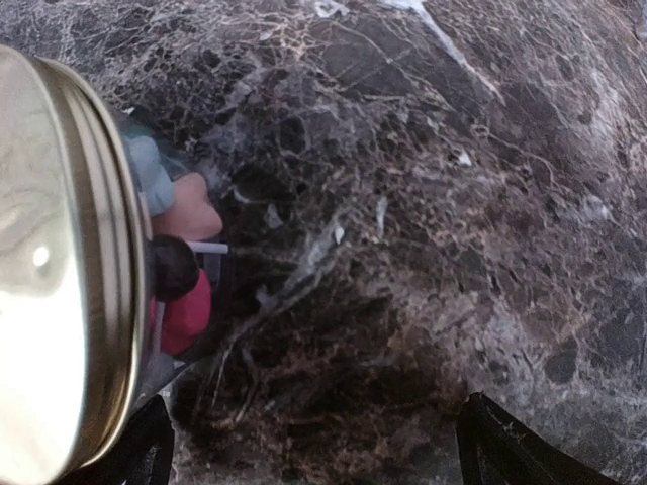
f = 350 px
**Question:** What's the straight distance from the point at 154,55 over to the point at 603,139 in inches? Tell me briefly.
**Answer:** approx 6.5in

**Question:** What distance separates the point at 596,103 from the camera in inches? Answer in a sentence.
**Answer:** The point at 596,103 sits about 3.7in away.

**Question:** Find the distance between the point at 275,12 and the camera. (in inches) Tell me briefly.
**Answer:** Roughly 3.8in from the viewpoint.

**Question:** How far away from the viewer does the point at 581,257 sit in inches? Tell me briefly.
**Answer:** 3.7in from the camera.

